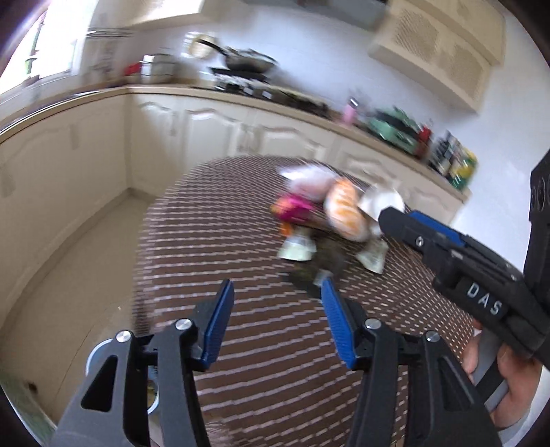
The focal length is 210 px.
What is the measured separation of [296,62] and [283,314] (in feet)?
4.89

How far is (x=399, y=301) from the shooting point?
0.22m

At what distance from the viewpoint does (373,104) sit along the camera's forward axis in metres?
1.14

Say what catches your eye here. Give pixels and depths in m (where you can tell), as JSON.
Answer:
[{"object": "brown dotted cloth", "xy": [240, 261], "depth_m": 0.215}, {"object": "tiled floor", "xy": [68, 268]}, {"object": "orange-and-white bag", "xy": [343, 209], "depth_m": 0.273}, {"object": "pink wrapper", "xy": [292, 209], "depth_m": 0.237}]

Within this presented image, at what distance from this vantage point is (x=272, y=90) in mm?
926

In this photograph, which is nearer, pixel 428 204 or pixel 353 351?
pixel 353 351

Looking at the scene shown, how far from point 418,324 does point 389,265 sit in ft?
0.32

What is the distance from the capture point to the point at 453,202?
85.9cm

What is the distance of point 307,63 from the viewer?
1071 mm

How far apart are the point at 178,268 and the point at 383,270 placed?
25.4 cm

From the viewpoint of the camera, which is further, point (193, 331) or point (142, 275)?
point (142, 275)

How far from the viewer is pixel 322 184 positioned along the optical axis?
333mm

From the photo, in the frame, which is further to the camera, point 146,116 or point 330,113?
point 330,113

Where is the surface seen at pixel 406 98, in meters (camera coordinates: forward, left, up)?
(1.046, -0.886, 0.903)

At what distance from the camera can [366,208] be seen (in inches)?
10.82

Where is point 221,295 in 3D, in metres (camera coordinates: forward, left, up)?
(0.101, 0.028, -0.033)

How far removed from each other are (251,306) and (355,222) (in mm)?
174

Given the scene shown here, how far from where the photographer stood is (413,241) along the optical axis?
11.8cm
